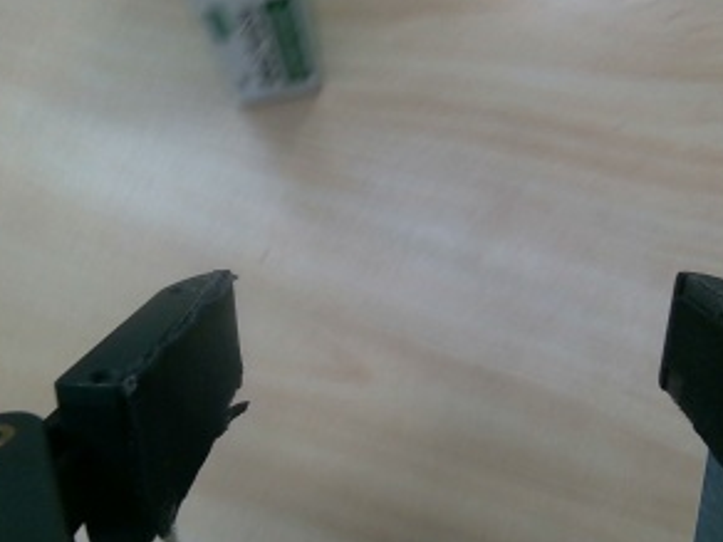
measured depth of the spot at pixel (100, 251) - 16.2 cm
range to the spot at pixel (246, 456) - 14.8 cm
distance camera to the spot at pixel (328, 421) - 14.9 cm
